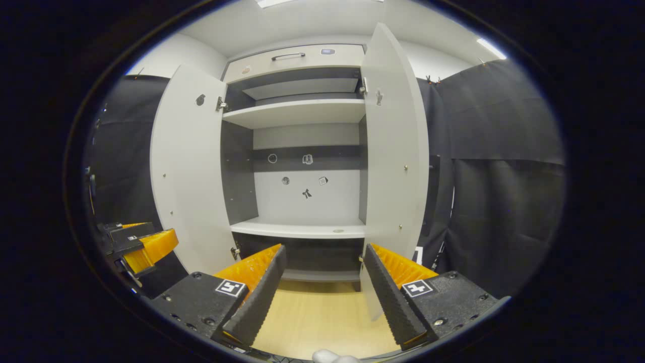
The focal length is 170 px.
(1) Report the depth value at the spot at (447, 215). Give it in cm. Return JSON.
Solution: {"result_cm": 53.2}
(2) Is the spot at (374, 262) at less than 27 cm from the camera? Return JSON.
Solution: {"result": true}
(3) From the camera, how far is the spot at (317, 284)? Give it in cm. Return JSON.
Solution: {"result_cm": 48.1}
